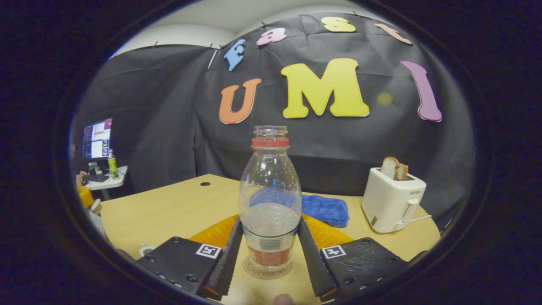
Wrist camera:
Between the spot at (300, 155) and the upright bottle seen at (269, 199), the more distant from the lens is the spot at (300, 155).
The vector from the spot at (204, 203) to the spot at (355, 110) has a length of 70.5 cm.
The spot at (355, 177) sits 45.7 cm from the camera.
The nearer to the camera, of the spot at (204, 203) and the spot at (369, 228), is the spot at (369, 228).
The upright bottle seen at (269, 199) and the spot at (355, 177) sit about 49.2 cm from each other.
